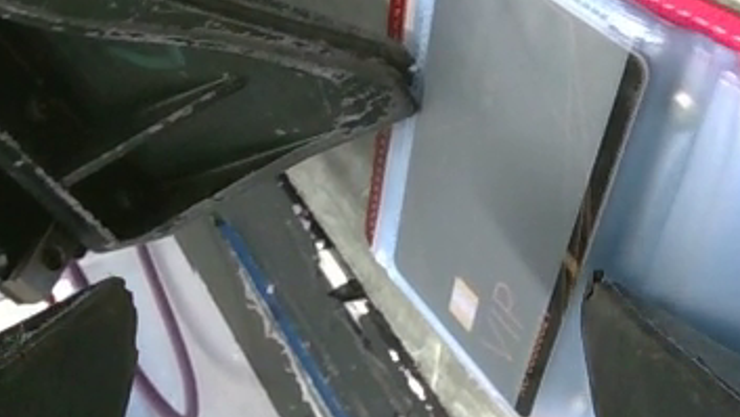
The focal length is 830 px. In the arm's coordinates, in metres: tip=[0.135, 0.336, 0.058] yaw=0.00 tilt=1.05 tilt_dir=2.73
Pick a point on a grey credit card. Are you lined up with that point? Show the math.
Grey credit card: at (529, 107)
Going straight down, the gripper lands at: (516, 242)
Offset right in the image: about -0.001 m
Offset up in the image: about 0.029 m
Image right, in the arm's axes = (cos(yaw), sin(yaw)) = (cos(0.00), sin(0.00)) = (1.000, 0.000)
Image up, in the arm's axes = (-sin(yaw), cos(yaw)) = (0.000, 1.000)
Move = offset right * image right + offset up * image up = -0.001 * (1.000, 0.000) + 0.029 * (0.000, 1.000) = (-0.001, 0.029) m
Goal = tip + move = (0.135, 0.336) + (-0.001, 0.029) = (0.134, 0.365) m
Distance to move = sqrt((-0.001)^2 + 0.029^2) = 0.029 m
Lined up (within 0.02 m)? 0.029 >= 0.02, so no
